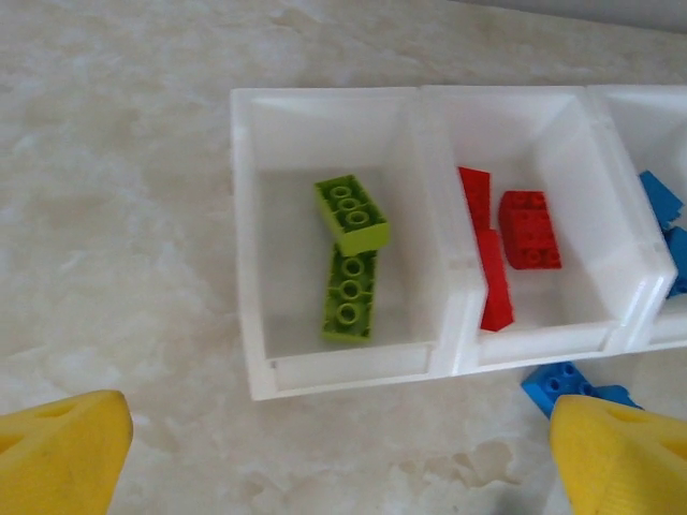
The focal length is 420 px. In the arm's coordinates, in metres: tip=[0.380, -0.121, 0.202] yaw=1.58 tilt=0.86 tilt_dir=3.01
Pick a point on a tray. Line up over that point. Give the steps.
Tray: pixel (344, 370)
Spot straight below the gripper: (288, 429)
Gap right in the picture ≈ 0.028 m
Gap up in the picture ≈ 0.032 m
Picture right, in the arm's axes = (cos(yaw), sin(yaw)) = (cos(1.58), sin(1.58)) = (-0.009, 1.000)
Picture up, in the arm's axes = (-sin(yaw), cos(yaw)) = (-1.000, -0.009)
Move = gap right · picture right + gap up · picture up = 0.028 · (-0.009, 1.000) + 0.032 · (-1.000, -0.009) = (-0.032, 0.028) m
New position = tip + move = (0.380, -0.121) + (-0.032, 0.028) = (0.348, -0.093) m
Length of the move = √((-0.032)² + 0.028²) = 0.043 m
Lined up before moving (within 0.02 m)? 0.043 ≥ 0.02, so no
